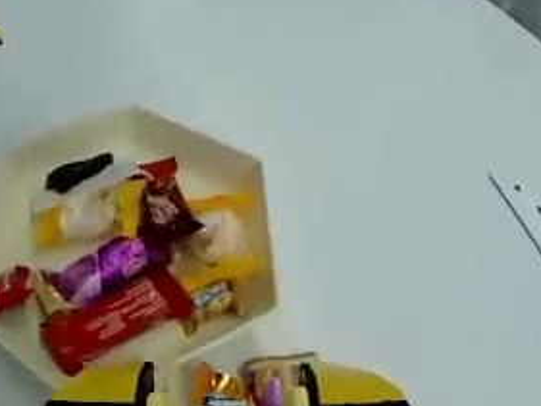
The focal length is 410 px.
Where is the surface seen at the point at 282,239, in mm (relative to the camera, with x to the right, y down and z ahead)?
(8, 26, 287)

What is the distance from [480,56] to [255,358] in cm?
63.1

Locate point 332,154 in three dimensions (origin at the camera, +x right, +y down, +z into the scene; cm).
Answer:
(5.5, -4.2, 35.7)

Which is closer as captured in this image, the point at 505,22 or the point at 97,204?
the point at 97,204

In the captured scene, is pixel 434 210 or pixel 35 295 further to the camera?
pixel 434 210

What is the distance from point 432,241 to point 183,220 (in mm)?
197

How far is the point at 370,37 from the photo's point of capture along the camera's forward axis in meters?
0.55

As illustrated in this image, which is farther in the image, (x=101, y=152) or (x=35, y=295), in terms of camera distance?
(x=101, y=152)

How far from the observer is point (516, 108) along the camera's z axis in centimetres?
50.6

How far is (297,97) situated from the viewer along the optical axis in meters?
0.41

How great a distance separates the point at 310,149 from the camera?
1.169 feet

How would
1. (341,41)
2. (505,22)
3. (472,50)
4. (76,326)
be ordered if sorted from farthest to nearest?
(505,22) > (472,50) > (341,41) > (76,326)

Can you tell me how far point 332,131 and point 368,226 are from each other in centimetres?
11.2

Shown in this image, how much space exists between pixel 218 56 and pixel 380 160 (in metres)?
0.21

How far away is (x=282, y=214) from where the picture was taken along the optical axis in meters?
0.30

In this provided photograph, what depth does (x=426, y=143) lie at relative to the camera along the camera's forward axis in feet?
1.31

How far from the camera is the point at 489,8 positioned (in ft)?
2.88

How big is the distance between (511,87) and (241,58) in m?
0.43

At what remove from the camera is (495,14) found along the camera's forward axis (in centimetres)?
85.0

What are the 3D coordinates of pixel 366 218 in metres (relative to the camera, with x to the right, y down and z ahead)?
(0.076, 0.012, 0.315)

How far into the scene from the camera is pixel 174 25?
0.47 m

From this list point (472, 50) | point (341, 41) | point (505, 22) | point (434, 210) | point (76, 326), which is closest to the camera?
point (76, 326)

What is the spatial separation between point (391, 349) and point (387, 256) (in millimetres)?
74
